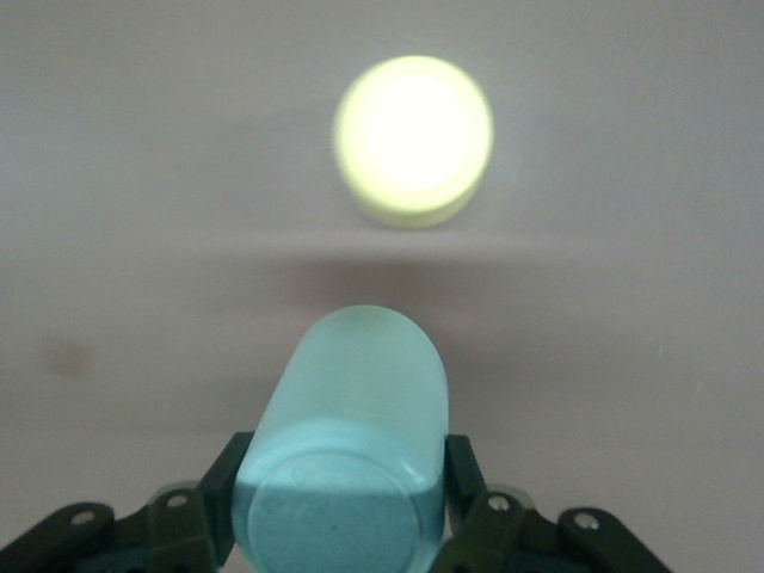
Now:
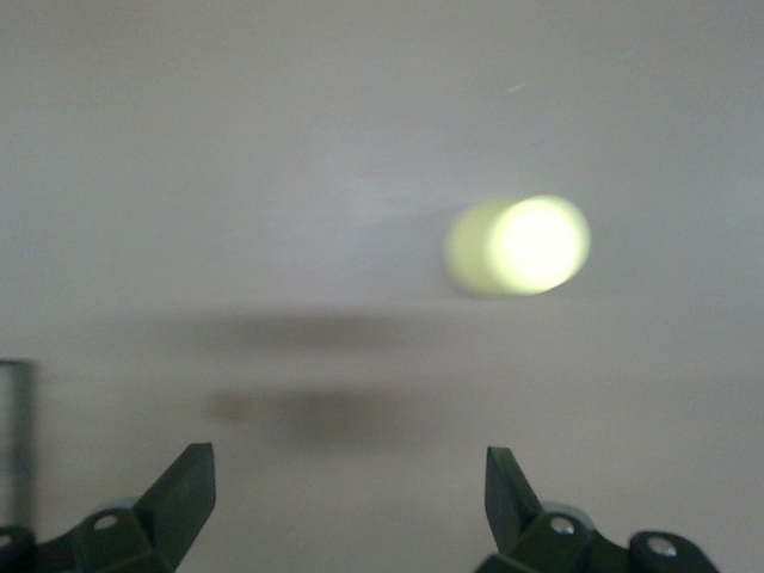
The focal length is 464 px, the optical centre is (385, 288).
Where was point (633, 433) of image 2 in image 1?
[574, 441]
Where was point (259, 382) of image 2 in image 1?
[71, 336]
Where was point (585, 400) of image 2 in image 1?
[507, 391]
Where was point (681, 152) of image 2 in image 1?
[688, 23]
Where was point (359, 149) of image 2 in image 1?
[191, 17]
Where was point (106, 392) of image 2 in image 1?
out of view
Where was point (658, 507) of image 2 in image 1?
hidden
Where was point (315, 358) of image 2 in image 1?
[140, 309]
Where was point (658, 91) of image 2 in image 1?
out of view
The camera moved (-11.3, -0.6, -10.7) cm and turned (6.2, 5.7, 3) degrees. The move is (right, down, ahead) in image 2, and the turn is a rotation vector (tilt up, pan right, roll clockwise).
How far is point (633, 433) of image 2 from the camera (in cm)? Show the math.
In image 1: (574, 441)
Lens distortion: small
Corrected for the turn = (574, 441) rotated by (-6.2, -5.7, -3) degrees = (538, 483)
Shift in x = 538 - 633 = -95 px
Pixels from centre = 538 - 385 = 153 px
Depth = (focal length * move right - pixels from centre * move ahead) / shift = (464 * (-11.3) - 153 * (-10.7)) / (-95) = (-5243.2 - (-1637.1)) / (-95) = -3606.1 / (-95) = 38.0 cm
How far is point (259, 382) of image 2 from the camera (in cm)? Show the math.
In image 1: (71, 336)
Lens distortion: small
Corrected for the turn = (71, 336) rotated by (-6.2, -5.7, -3) degrees = (-4, 413)
Shift in x = -4 - 259 = -263 px
Pixels from centre = -4 - 385 = -389 px
Depth = (focal length * move right - pixels from centre * move ahead) / shift = (464 * (-11.3) - (-389) * (-10.7)) / (-263) = (-5243.2 - 4162.3) / (-263) = -9405.5 / (-263) = 35.8 cm
